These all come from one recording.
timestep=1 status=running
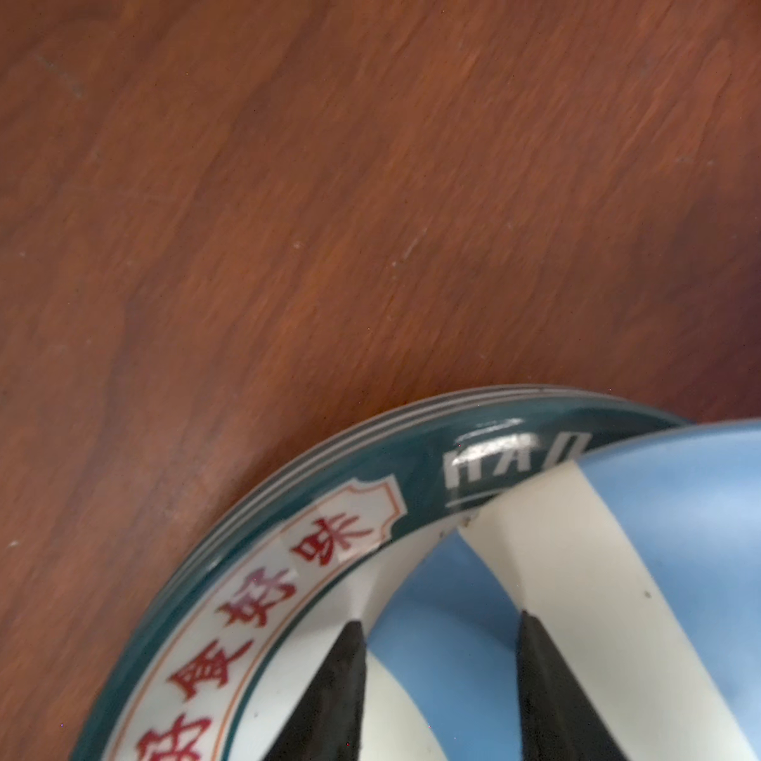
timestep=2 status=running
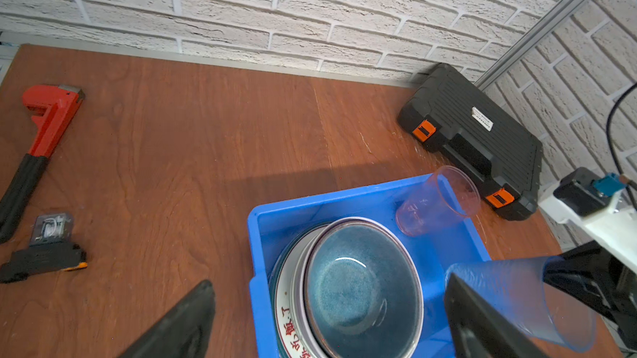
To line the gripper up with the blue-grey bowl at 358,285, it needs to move 39 millimetres to the right.
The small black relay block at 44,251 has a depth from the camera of 288 millimetres.
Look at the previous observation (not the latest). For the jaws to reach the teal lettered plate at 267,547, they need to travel 32 millimetres to the left, 28 millimetres up and 2 millimetres back.
